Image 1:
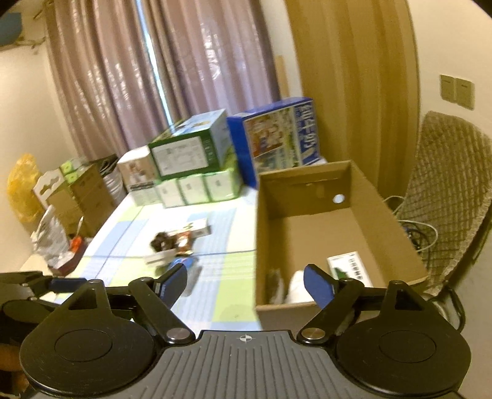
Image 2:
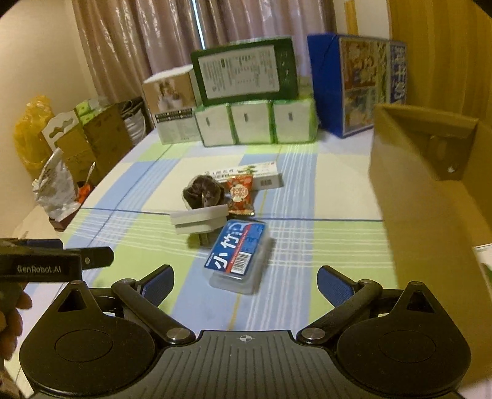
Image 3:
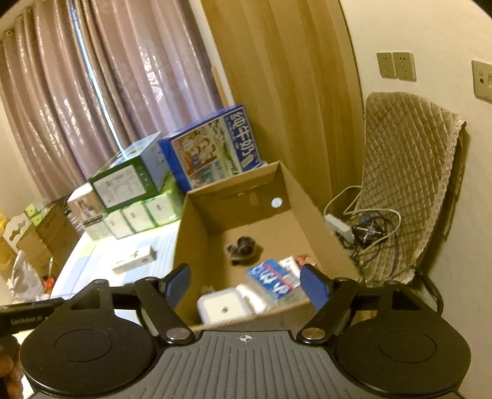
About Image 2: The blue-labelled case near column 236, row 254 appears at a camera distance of 242mm.
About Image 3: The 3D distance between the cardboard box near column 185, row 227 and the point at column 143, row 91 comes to 1372mm.
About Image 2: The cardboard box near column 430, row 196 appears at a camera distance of 135mm.
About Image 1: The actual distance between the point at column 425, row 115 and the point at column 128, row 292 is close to 939mm.
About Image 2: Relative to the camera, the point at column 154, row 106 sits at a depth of 495mm.
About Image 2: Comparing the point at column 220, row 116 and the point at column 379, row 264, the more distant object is the point at column 220, row 116.
